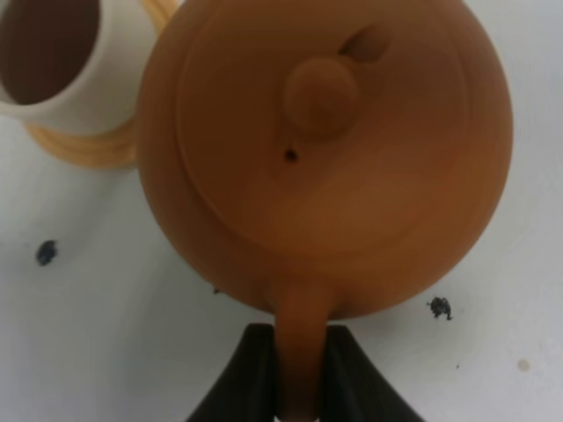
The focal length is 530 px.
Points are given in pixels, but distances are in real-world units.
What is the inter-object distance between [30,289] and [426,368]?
14.4cm

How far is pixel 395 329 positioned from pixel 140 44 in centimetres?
12.6

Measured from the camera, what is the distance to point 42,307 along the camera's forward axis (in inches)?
7.84

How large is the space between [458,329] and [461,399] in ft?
0.07

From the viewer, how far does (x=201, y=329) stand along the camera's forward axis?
0.18m

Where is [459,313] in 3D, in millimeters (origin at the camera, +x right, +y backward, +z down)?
(56, -169, 33)

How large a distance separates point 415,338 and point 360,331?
0.68 inches

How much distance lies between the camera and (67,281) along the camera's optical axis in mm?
197

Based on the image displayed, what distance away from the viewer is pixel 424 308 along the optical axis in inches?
6.73

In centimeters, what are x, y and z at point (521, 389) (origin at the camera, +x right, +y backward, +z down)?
(7.3, -16.3, 5.5)

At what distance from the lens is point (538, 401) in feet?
0.53

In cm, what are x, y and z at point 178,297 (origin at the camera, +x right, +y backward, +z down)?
(-3.6, -18.7, 3.1)

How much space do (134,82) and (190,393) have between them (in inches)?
4.24

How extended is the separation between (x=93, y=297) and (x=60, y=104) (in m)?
0.07

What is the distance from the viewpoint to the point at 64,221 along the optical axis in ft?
0.65

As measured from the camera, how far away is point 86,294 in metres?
0.20

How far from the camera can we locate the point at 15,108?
0.547 ft

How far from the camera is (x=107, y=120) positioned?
0.19m
